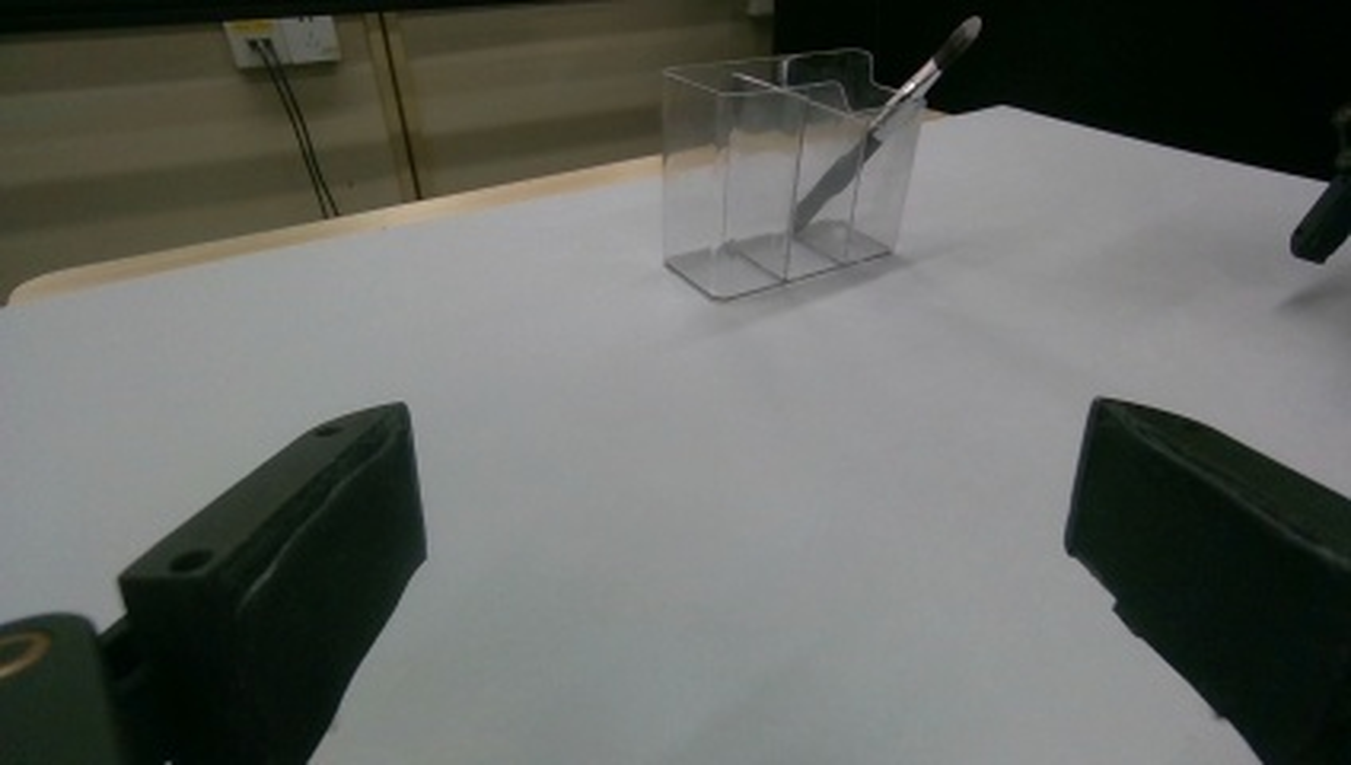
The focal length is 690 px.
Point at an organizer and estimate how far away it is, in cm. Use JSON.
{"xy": [766, 119], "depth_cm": 30.1}
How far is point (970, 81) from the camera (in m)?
1.111
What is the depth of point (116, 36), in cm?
107.1
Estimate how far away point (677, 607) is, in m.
0.200
